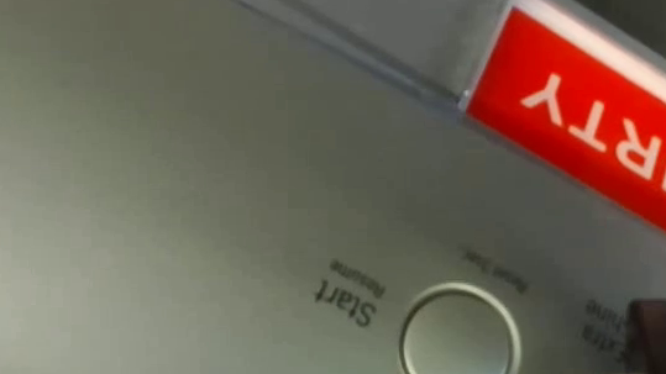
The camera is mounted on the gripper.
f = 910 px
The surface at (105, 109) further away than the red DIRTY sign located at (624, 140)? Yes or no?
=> no
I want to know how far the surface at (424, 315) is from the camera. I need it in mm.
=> 162
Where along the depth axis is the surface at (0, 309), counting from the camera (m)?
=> 0.152
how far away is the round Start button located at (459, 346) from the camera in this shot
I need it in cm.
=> 16.2
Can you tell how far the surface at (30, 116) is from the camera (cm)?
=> 16.3
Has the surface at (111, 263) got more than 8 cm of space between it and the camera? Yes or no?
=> yes
